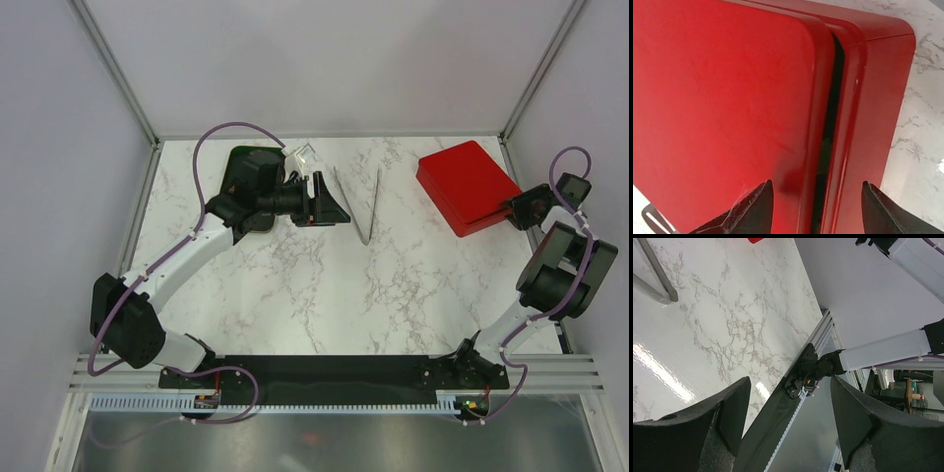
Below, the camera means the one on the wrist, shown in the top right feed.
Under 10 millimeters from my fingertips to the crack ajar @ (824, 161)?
no
